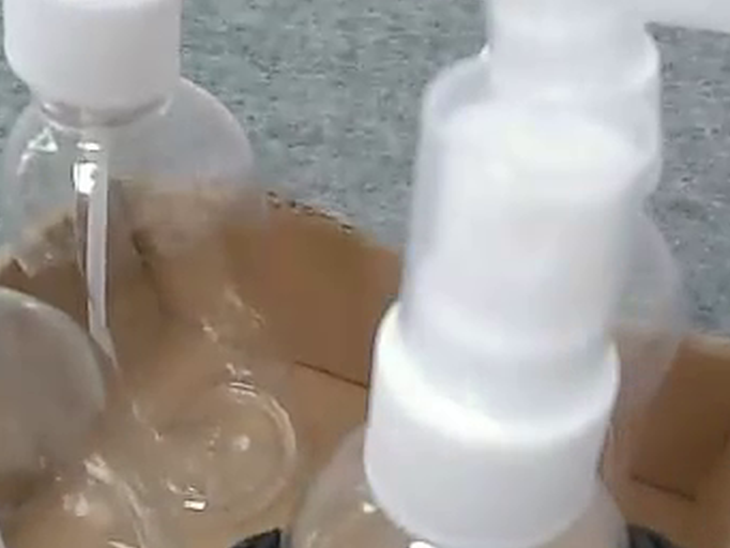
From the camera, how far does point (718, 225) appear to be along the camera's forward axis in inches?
11.00

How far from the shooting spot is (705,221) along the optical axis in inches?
11.12

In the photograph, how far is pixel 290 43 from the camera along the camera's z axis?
36.5 centimetres

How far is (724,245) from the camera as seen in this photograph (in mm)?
273

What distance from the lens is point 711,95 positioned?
12.65 inches
